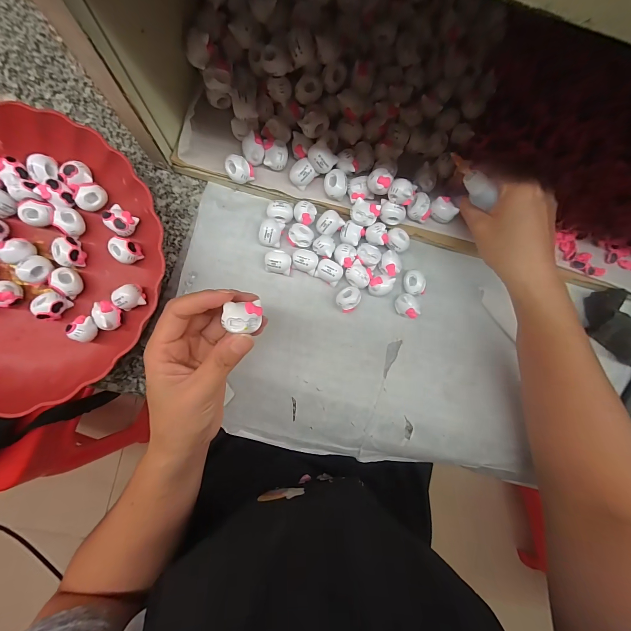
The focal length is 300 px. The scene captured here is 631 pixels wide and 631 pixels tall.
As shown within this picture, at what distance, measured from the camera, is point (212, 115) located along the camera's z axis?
29.1 cm

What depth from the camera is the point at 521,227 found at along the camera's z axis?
0.767ft

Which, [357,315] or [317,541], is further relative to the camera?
[357,315]

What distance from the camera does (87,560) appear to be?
0.249m

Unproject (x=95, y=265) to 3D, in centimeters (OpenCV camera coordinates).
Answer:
(-20.7, -4.7, 28.7)

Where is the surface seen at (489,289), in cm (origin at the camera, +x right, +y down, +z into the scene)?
(17.9, -2.7, 31.4)

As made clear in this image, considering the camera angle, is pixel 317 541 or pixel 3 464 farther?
pixel 3 464

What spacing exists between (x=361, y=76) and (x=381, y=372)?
0.914 feet

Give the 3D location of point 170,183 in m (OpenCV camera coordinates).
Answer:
(-0.143, -0.130, 0.300)

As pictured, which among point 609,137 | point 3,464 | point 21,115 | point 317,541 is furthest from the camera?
point 3,464

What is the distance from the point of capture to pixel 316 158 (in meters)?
0.267

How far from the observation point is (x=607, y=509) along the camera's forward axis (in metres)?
0.227

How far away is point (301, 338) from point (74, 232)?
0.737 ft

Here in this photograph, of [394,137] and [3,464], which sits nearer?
[394,137]

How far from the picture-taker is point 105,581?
236 mm

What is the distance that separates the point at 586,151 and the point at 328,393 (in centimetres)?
35.5

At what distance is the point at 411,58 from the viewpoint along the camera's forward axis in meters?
0.290

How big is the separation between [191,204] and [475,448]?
381 millimetres

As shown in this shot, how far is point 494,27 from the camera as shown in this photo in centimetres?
30.7

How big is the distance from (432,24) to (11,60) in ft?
1.350

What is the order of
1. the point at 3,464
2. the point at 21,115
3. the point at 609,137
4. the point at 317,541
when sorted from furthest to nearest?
the point at 3,464, the point at 609,137, the point at 21,115, the point at 317,541

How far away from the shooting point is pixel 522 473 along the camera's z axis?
0.316 meters

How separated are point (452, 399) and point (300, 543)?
0.194 metres
